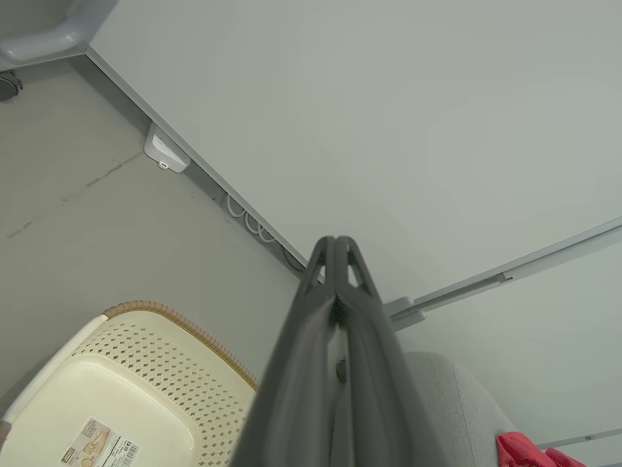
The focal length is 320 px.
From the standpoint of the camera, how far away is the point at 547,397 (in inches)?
44.06

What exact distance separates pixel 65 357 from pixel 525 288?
3.147 ft

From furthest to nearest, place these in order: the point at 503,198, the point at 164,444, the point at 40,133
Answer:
1. the point at 503,198
2. the point at 40,133
3. the point at 164,444

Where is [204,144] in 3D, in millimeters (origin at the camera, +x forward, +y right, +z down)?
(699, -228, -193)

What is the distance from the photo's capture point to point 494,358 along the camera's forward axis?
3.345 feet

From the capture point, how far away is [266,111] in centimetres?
63.1

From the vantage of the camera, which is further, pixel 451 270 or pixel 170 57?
pixel 451 270

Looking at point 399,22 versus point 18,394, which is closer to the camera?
point 18,394

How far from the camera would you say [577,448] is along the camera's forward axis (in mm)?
1233

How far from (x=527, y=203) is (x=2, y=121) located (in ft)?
3.227

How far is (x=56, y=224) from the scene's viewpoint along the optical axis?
0.512 meters

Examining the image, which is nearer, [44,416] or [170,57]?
[44,416]

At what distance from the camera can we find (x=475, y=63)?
514mm

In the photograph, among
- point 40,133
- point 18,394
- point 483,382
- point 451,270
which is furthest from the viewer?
point 483,382

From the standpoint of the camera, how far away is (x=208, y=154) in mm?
712

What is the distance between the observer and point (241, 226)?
84.8cm

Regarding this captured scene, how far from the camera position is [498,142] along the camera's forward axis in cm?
59.0

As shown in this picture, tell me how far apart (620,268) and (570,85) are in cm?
53.3

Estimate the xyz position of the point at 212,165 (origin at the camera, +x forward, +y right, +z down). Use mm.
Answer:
(729, -219, -153)

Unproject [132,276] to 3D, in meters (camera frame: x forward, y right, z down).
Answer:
(0.569, -0.303, 0.073)

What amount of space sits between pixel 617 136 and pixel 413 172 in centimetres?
40.2

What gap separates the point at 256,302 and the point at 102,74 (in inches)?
23.95

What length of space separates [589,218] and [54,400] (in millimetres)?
1015
